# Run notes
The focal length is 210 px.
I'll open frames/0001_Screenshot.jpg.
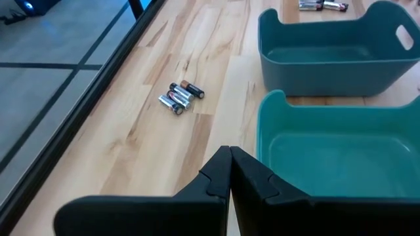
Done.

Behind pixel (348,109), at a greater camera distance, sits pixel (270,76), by 48 millimetres.
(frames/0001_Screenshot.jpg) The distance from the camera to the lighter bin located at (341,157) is 259 millimetres.
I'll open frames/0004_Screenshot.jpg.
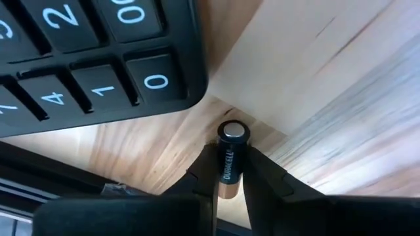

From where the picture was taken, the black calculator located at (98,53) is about 54 millimetres away.
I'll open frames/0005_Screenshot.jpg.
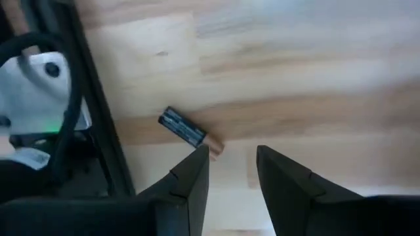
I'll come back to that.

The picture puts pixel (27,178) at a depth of 122 millimetres.
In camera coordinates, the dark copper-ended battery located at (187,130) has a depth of 150 millimetres.
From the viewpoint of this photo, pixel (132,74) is 150 millimetres away.
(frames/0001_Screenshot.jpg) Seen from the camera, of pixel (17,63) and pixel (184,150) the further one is pixel (17,63).
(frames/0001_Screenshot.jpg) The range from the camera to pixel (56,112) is 1581 millimetres.
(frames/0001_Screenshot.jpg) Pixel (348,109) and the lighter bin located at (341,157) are 60 millimetres apart.
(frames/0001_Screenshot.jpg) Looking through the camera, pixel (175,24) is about 508 millimetres away.
